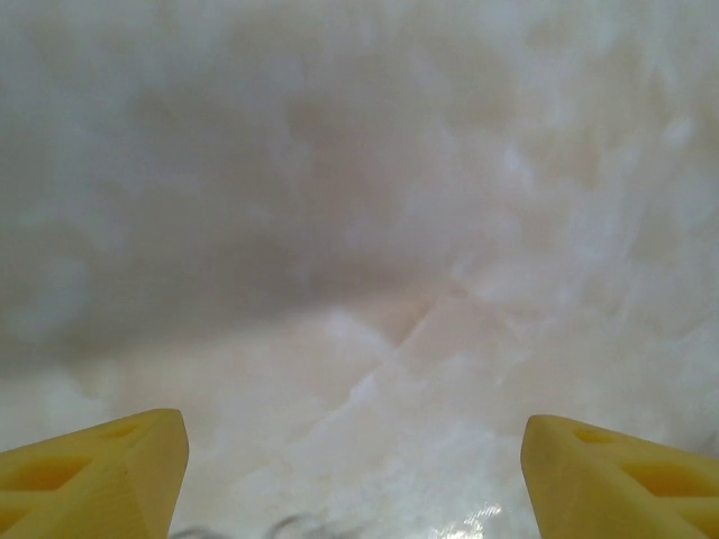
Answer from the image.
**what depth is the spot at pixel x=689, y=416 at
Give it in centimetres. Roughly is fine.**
It's about 18 cm away.

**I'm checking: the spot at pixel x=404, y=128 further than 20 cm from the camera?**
no

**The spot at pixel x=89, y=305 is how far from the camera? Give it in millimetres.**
About 128 mm from the camera.

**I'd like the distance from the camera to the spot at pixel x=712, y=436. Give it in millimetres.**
181 mm from the camera.

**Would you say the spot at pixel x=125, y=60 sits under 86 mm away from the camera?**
no

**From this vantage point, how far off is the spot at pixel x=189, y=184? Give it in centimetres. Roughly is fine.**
Looks like 14 cm.

